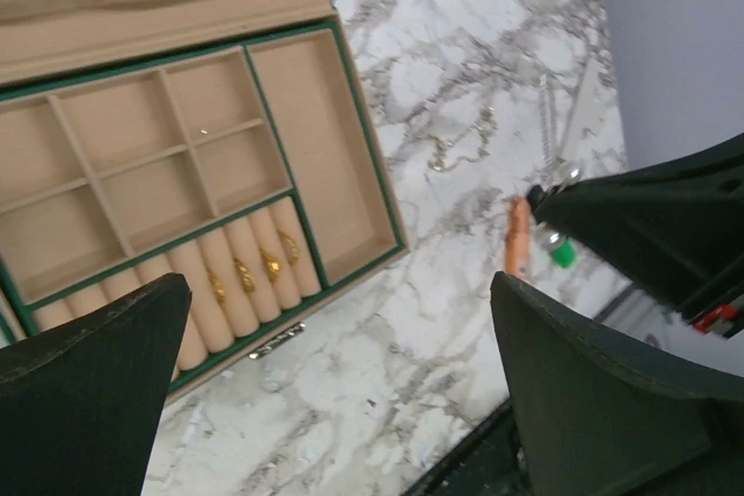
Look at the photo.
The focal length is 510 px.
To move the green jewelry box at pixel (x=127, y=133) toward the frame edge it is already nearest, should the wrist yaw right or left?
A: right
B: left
A
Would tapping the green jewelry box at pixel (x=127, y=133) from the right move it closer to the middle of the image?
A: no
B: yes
A
